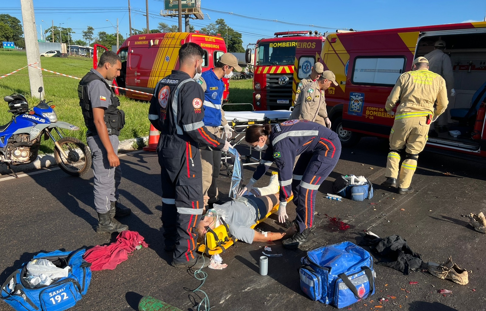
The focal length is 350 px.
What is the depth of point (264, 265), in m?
3.199
